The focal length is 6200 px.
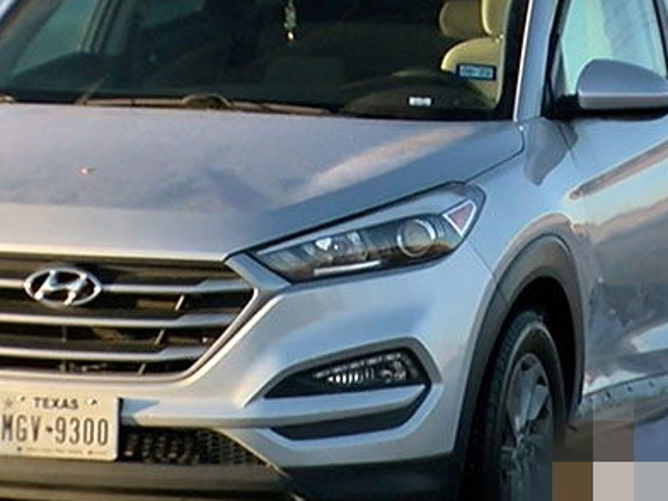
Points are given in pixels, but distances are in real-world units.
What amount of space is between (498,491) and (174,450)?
3.07 ft

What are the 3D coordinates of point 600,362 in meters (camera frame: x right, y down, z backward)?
(0.69, 0.29, -16.06)

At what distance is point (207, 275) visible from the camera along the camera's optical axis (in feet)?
45.4

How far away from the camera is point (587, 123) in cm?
1607

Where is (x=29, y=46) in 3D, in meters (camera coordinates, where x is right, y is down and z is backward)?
(-0.81, -0.55, -16.64)

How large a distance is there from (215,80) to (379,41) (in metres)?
0.46

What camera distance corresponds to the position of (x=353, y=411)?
13907mm

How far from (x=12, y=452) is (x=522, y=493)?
155 centimetres

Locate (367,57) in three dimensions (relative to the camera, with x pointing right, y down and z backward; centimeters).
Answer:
(9, -50, -1612)

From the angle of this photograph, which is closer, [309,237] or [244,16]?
[309,237]

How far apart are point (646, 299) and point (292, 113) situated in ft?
4.84

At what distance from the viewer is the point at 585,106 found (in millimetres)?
15719

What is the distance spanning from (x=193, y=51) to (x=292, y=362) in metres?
2.67

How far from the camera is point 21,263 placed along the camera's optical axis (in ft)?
45.8

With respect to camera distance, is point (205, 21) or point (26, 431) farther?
point (205, 21)

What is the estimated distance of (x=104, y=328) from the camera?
545 inches

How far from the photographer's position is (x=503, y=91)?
15.7 m

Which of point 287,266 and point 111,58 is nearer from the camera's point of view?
point 287,266

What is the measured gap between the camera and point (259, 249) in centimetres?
1384

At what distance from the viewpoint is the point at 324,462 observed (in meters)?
13.9

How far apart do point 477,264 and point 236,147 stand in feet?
2.85
